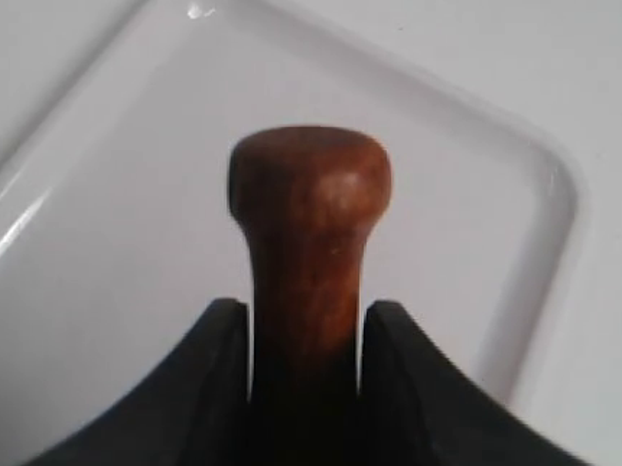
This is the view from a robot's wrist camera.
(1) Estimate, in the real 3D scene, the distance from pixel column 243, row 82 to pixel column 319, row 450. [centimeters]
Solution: about 20.5 cm
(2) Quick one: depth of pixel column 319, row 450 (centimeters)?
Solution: about 11.2 cm
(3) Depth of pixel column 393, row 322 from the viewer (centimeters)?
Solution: about 10.8 cm
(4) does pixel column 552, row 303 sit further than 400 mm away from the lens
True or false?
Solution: false
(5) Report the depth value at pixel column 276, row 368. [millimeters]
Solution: about 110 mm
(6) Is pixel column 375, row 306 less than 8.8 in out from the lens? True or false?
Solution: true
